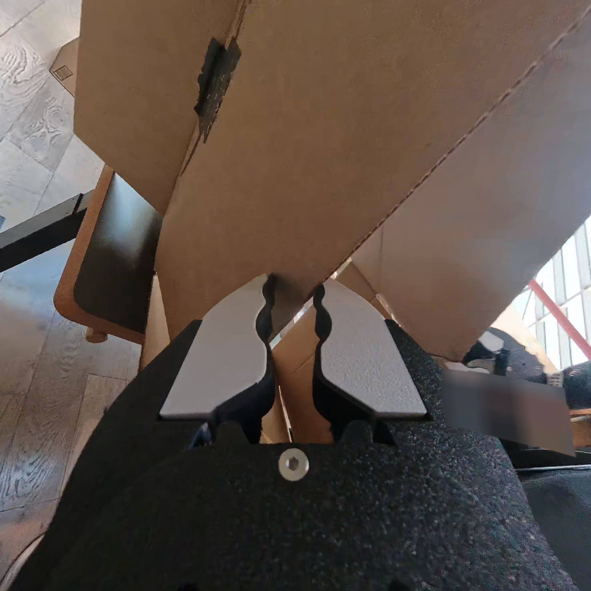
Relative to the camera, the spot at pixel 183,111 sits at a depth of 0.228 m.
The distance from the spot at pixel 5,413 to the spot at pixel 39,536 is 0.359 m.
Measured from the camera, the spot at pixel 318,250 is 0.113 m away.
